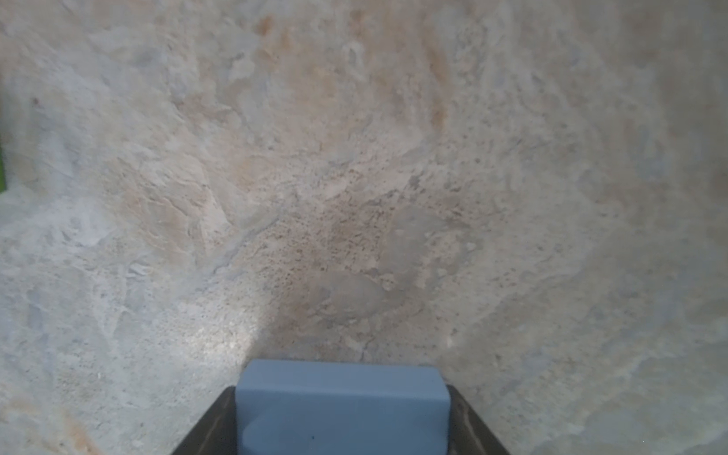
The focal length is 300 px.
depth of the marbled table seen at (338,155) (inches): 3.5
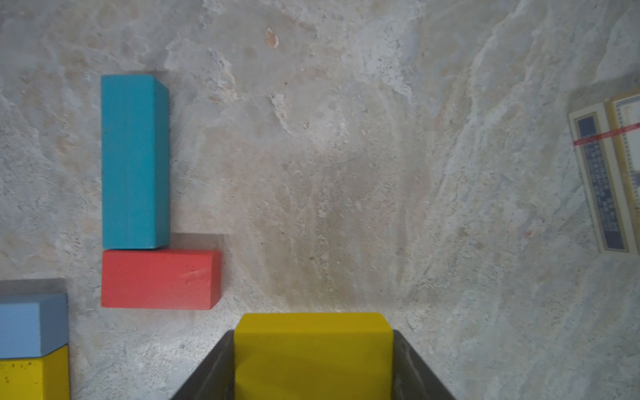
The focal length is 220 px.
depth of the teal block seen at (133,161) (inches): 5.0
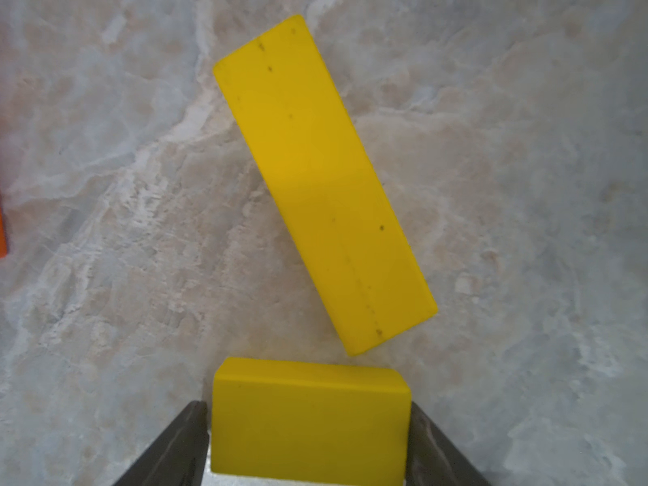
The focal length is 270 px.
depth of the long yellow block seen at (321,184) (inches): 3.2
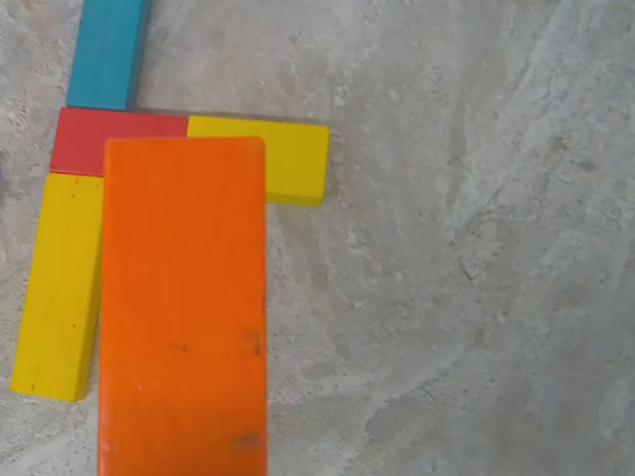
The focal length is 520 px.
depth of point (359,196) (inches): 9.5
